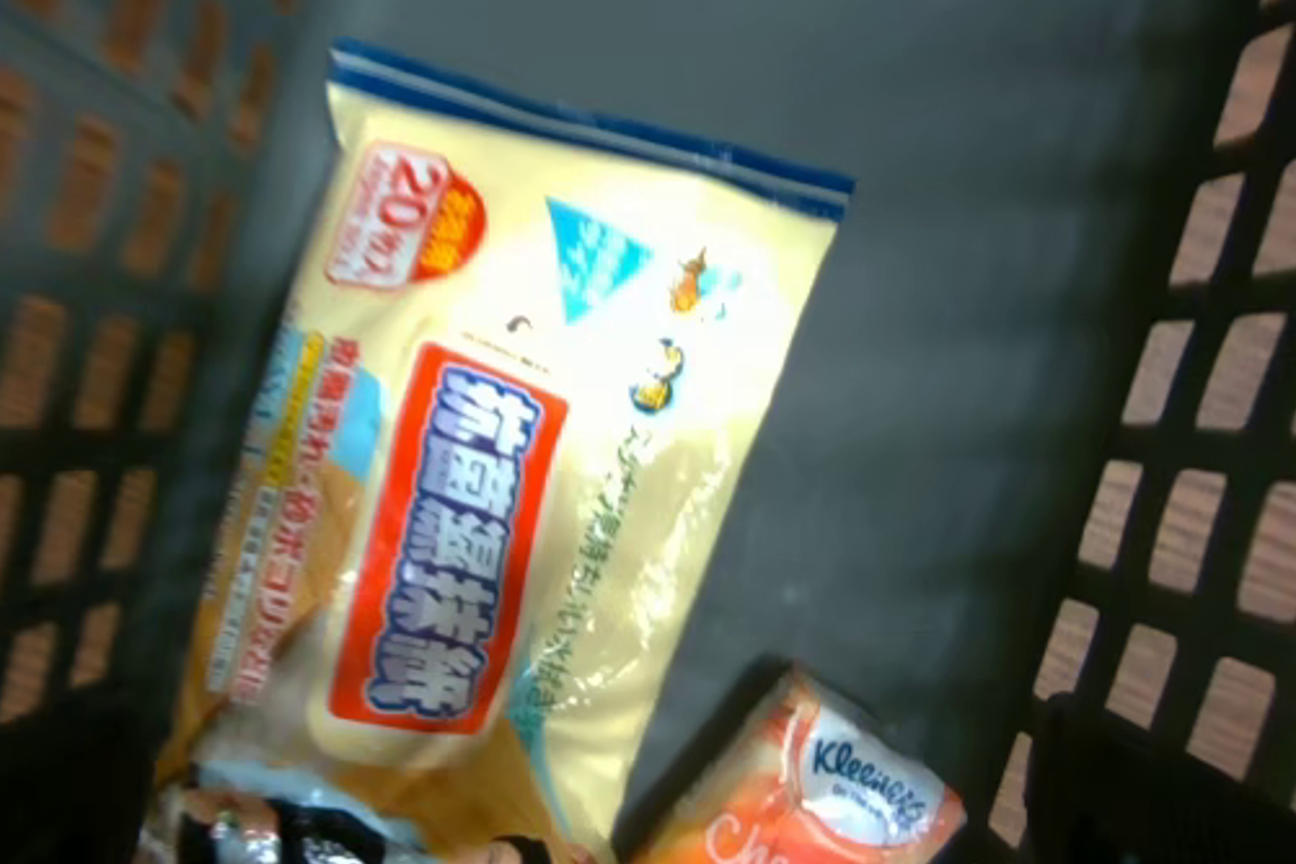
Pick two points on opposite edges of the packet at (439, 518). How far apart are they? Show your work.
Actual span ≈ 11.8 cm
Edge pixels: (240, 469), (697, 583)
Apparent span = √((697 − 240)² + (583 − 469)²) = 471 px
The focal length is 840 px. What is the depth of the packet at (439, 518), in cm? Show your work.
Depth = focal length × actual span ÷ apparent span = 840 × 11.8 ÷ 471 = 21.0 cm
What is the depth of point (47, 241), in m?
0.159
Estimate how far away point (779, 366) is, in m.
0.223
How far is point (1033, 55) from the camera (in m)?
0.226
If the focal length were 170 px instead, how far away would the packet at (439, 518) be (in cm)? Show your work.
Depth = focal length × actual span ÷ apparent span = 170 × 11.8 ÷ 471 = 4.3 cm
